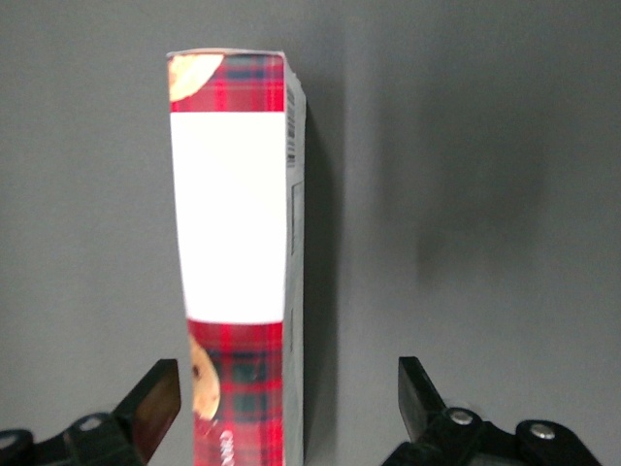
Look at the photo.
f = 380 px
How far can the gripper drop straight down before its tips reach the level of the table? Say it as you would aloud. Six centimetres
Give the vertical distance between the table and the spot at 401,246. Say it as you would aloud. Zero centimetres
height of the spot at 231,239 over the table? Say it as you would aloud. Eight centimetres
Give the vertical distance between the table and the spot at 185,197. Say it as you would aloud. Eight centimetres
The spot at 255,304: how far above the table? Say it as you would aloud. Eight centimetres
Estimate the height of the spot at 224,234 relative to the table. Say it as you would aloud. Eight centimetres
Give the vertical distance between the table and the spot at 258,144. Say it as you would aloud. Eight centimetres
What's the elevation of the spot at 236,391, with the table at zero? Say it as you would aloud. Nine centimetres
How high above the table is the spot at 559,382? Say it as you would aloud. Zero centimetres
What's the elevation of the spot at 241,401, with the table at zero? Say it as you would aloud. Nine centimetres
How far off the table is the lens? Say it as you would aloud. Twenty centimetres
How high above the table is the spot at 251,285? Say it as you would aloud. Eight centimetres
